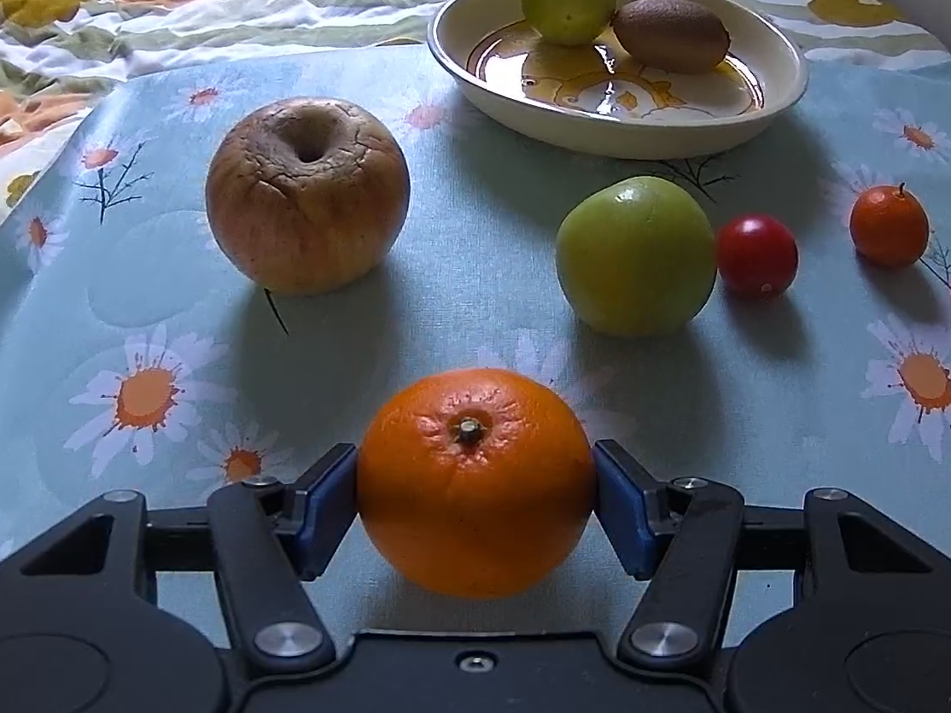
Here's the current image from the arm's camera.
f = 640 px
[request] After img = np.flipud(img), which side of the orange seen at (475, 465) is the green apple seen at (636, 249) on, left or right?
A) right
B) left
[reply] A)
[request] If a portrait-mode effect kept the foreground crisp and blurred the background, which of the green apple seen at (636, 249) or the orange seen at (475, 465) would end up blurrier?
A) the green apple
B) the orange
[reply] A)
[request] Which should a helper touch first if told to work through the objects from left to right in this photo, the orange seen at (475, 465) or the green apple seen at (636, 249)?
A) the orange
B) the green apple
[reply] A)
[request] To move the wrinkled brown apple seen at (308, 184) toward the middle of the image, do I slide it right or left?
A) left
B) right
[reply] B)
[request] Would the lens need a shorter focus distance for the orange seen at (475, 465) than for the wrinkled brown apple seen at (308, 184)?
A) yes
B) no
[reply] A)
